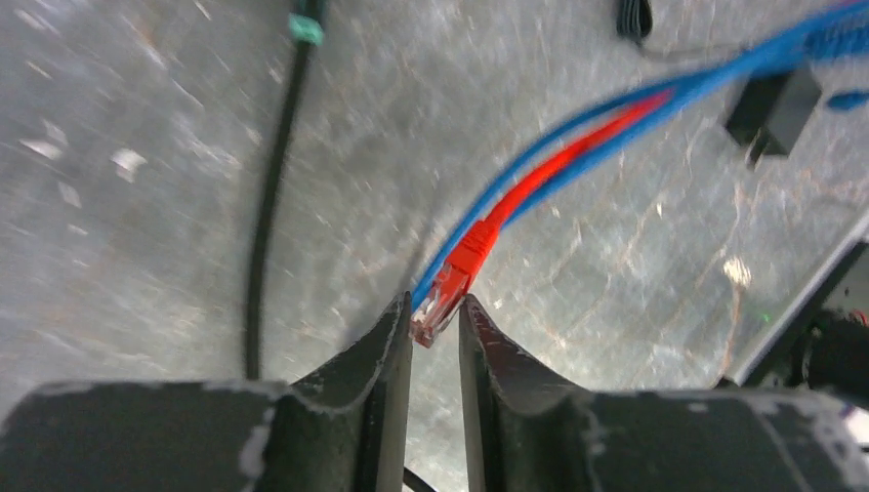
Question: Gripper's trailing side when heading for the black switch at (780, 97), camera view: left or right?
Answer: left

Question: Which direction should a lid resting on the black switch at (780, 97) be shifted in the image to cover the red plug at (448, 284) instead, left or right?
Answer: left

Question: Once the picture is rotated 180 degrees, which would have the larger top-origin y pixel value, the black switch at (780, 97) or the red plug at (448, 284)?
Answer: the black switch

Question: Of the statements the red plug at (448, 284) is nearer or the black switch at (780, 97) is nearer, regarding closeness to the lens, which one holds?
Answer: the red plug is nearer

Question: In a re-render with exponential distance fog, which would show stronger contrast, the red plug at (448, 284) or the black switch at (780, 97)?
Answer: the red plug

